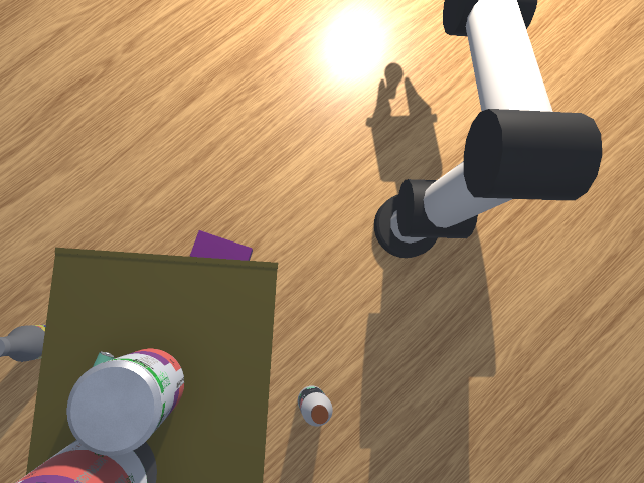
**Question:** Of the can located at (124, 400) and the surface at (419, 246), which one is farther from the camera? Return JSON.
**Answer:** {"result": "surface at (419, 246)"}

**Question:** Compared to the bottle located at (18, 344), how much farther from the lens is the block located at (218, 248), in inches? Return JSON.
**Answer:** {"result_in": 7.6}

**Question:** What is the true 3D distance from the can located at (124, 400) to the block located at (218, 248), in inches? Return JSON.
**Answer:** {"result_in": 24.3}

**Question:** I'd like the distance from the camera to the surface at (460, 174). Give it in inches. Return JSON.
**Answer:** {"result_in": 26.6}

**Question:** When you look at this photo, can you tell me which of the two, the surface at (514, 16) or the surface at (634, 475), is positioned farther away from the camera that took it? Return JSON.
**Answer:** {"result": "surface at (634, 475)"}

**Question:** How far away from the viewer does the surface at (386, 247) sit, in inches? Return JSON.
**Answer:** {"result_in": 40.2}

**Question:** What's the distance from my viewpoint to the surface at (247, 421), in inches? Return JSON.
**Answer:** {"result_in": 18.5}

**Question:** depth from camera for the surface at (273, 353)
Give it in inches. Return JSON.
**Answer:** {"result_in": 39.0}

